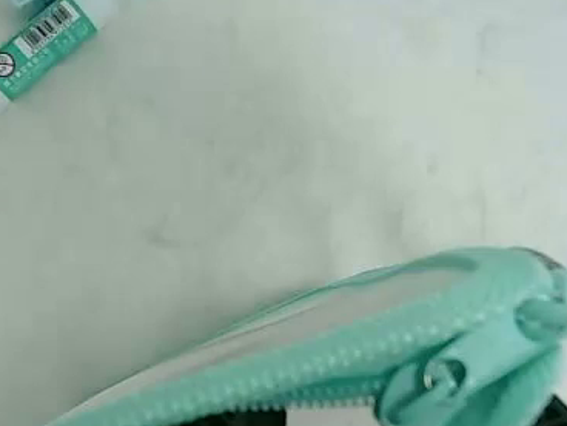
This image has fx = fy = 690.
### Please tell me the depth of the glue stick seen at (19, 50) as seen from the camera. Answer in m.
It's about 0.283 m away.

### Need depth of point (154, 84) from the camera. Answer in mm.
It's roughly 299 mm from the lens.

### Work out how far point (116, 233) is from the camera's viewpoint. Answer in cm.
29.1 cm, roughly.

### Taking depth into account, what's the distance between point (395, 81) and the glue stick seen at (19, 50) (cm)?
It comes to 15.1 cm.

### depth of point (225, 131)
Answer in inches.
Close to 11.7 in.

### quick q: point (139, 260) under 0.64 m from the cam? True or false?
true

